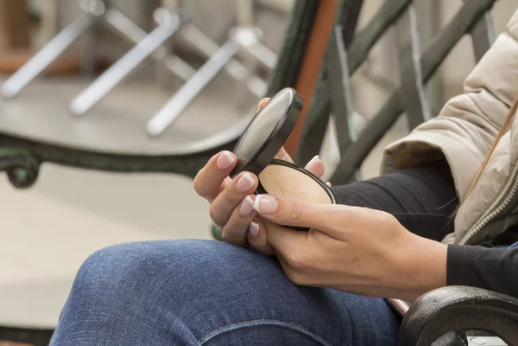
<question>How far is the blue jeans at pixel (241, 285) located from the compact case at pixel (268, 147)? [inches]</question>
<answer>3.8 inches</answer>
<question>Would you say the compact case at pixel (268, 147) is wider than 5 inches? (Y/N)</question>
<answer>N</answer>
